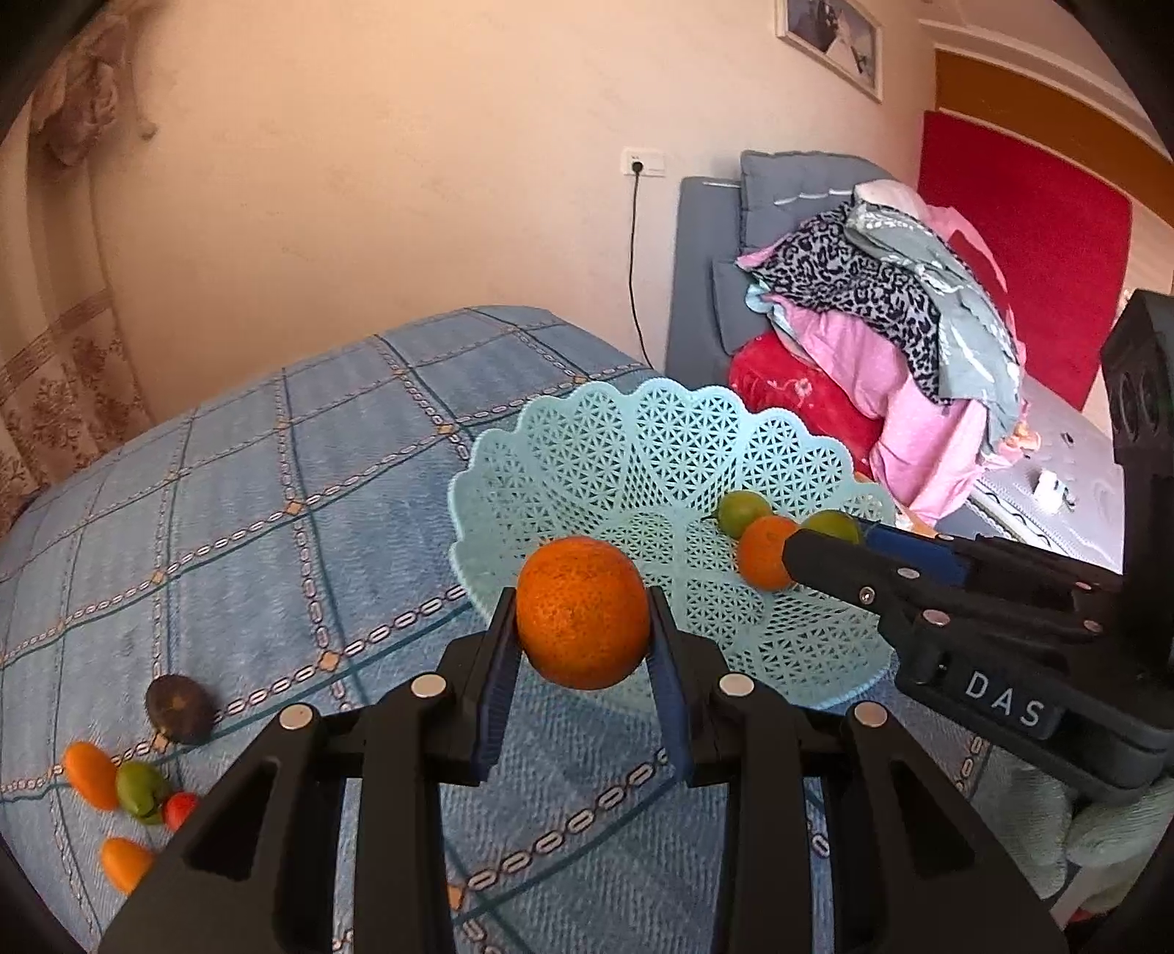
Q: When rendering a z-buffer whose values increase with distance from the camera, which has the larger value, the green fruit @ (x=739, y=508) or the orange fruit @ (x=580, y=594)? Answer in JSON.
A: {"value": "the green fruit"}
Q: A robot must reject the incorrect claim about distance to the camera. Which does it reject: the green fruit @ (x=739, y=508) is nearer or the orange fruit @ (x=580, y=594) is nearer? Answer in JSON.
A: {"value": "the green fruit is nearer"}
